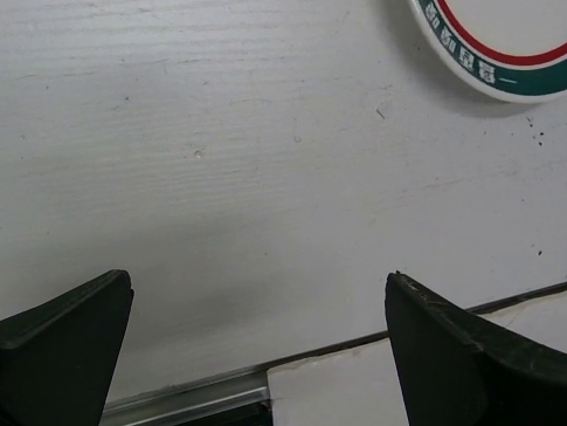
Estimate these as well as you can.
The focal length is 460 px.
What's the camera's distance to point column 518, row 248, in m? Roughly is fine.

Approximately 0.32 meters.

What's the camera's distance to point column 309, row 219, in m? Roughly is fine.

Approximately 0.26 meters.

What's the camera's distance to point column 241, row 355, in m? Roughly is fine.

Approximately 0.27 meters.

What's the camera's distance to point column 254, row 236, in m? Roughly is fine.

Approximately 0.26 meters.

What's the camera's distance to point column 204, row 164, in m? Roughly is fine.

Approximately 0.24 meters.

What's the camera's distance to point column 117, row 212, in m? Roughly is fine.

Approximately 0.23 meters.

